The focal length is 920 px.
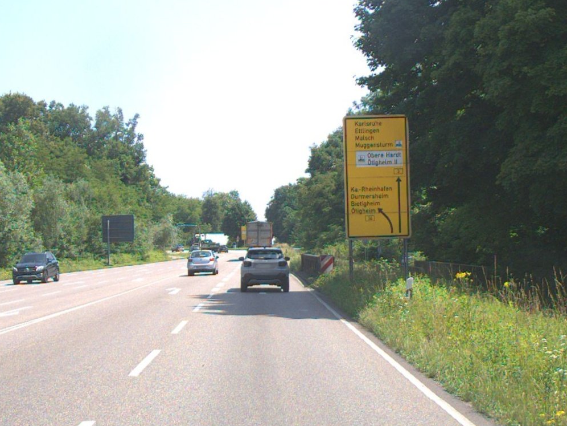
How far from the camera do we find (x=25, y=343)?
15210 mm

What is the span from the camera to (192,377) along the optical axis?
11.2 metres

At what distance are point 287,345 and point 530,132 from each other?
37.0 feet

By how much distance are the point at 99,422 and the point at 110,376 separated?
9.99 ft

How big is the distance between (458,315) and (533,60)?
9356 mm

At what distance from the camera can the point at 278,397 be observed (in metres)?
9.70

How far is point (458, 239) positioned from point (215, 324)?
34816mm

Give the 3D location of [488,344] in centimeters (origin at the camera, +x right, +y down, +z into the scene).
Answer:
(276, 169, 1234)

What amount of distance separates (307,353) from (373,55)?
21.0 meters

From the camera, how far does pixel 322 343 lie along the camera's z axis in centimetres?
1537

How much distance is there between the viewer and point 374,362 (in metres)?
12.8

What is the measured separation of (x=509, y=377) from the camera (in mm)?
9375

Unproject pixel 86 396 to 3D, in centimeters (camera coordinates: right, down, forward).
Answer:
(-207, 183, 958)

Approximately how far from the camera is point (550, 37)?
23.4 m

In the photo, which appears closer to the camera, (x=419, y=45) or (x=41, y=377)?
(x=41, y=377)

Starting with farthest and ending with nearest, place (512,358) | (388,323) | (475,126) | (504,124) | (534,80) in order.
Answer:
(475,126)
(504,124)
(534,80)
(388,323)
(512,358)

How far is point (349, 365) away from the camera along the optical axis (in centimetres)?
1257

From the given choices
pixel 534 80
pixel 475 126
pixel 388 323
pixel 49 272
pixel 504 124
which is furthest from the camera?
pixel 49 272

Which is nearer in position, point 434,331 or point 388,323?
point 434,331

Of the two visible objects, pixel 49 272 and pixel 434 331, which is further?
pixel 49 272

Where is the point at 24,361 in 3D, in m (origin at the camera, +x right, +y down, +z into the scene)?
(-3.63, 1.99, 12.78)

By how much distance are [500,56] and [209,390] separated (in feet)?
51.2

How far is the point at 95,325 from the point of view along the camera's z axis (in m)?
18.6
